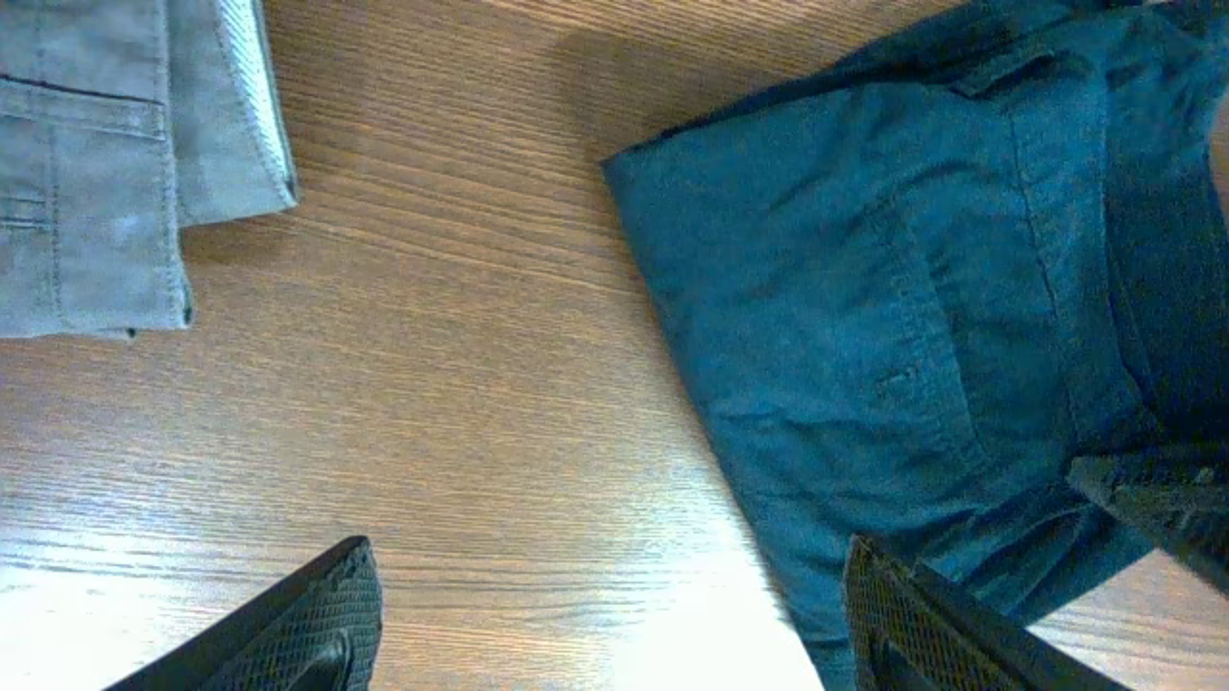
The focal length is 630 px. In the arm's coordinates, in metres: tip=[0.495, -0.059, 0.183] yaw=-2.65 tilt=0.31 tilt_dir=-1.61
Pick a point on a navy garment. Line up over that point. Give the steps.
Navy garment: pixel (924, 229)
Going straight down, the gripper lands at: (547, 340)
Offset right in the image: about 0.176 m
Offset up in the image: about 0.052 m
Image right, in the arm's axes = (cos(yaw), sin(yaw)) = (cos(-2.65), sin(-2.65)) = (-0.882, -0.472)
Image up, in the arm's axes = (-sin(yaw), cos(yaw)) = (0.472, -0.882)
Move = offset right * image right + offset up * image up = 0.176 * (-0.882, -0.472) + 0.052 * (0.472, -0.882) = (-0.131, -0.129) m
New position = tip + move = (0.495, -0.059) + (-0.131, -0.129) = (0.364, -0.188) m
Distance to move = sqrt((-0.131)^2 + (-0.129)^2) = 0.184 m
Lined up to begin with (within 0.02 m)? 0.184 >= 0.02, so no
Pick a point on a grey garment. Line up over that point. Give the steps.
Grey garment: pixel (143, 135)
Going straight down, the gripper lands at: (547, 340)
Offset right in the image: about -0.133 m
Offset up in the image: about 0.079 m
Image right, in the arm's axes = (cos(yaw), sin(yaw)) = (cos(-2.65), sin(-2.65)) = (-0.882, -0.472)
Image up, in the arm's axes = (-sin(yaw), cos(yaw)) = (0.472, -0.882)
Move = offset right * image right + offset up * image up = -0.133 * (-0.882, -0.472) + 0.079 * (0.472, -0.882) = (0.155, -0.007) m
New position = tip + move = (0.495, -0.059) + (0.155, -0.007) = (0.650, -0.066) m
Distance to move = sqrt(0.155^2 + (-0.007)^2) = 0.155 m
Lined up to begin with (within 0.02 m)? 0.155 >= 0.02, so no
